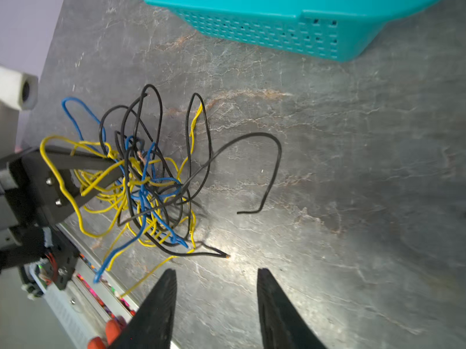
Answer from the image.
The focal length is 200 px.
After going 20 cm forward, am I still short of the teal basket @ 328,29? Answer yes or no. no
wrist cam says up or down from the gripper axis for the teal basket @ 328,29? up
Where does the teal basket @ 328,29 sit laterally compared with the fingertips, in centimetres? 8.0 cm to the right
